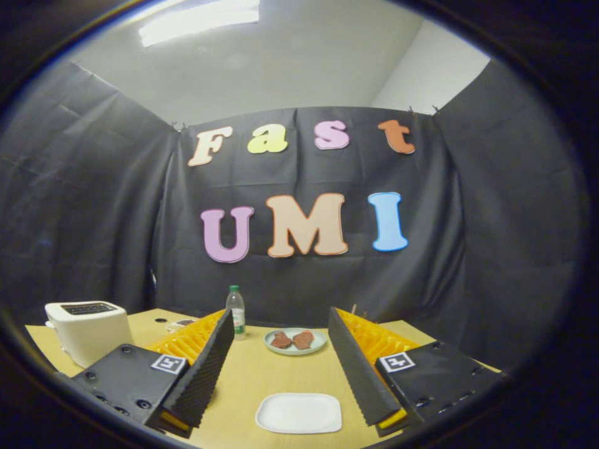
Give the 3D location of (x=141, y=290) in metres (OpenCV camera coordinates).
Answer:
(-0.914, 0.437, 0.871)

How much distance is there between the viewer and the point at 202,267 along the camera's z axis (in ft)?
3.399

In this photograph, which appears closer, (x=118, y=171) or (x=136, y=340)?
(x=136, y=340)

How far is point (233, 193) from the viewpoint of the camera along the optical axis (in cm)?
111.7

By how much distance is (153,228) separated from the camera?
3.417 feet

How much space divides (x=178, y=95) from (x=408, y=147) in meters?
2.619

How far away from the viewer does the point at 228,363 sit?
0.415 m

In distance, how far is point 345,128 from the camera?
3.690ft

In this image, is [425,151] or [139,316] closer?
[139,316]

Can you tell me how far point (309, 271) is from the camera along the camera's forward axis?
3.151 ft

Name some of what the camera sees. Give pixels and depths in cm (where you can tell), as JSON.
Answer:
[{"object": "pale round plate", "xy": [295, 342], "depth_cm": 57.2}, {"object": "wooden table", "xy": [250, 374], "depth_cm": 37.2}, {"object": "white toaster", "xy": [88, 330]}, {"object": "small dish", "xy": [180, 324]}, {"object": "white square plate", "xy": [299, 413]}, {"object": "green cap", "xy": [234, 289], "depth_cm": 65.2}]

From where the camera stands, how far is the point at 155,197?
1055 mm

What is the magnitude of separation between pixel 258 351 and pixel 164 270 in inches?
32.91

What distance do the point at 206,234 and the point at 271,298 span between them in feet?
1.815

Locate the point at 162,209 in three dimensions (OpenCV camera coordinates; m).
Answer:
(-0.863, -0.117, 1.088)

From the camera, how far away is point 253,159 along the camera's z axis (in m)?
1.150

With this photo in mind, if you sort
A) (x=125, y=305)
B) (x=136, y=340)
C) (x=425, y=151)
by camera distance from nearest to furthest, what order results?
1. (x=136, y=340)
2. (x=125, y=305)
3. (x=425, y=151)

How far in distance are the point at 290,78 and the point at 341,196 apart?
6.470ft
